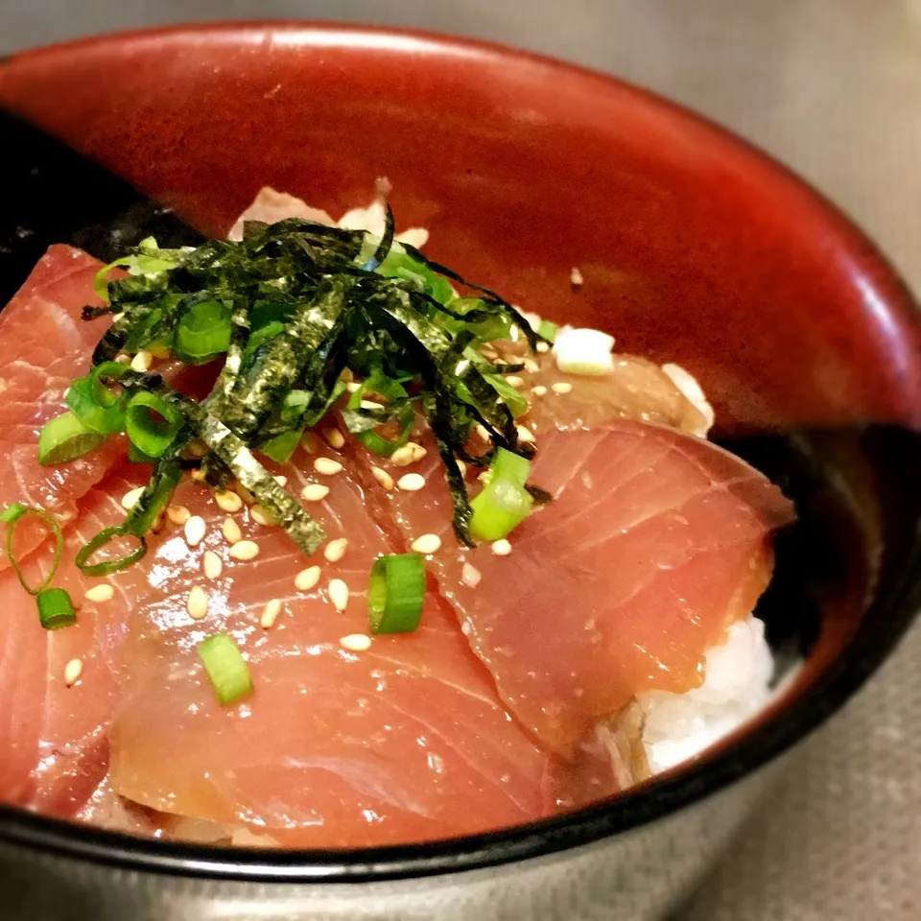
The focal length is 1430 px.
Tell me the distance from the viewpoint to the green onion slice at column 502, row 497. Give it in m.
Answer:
0.156 meters
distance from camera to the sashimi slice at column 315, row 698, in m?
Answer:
0.144 meters
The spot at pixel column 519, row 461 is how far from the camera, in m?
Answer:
0.160 meters
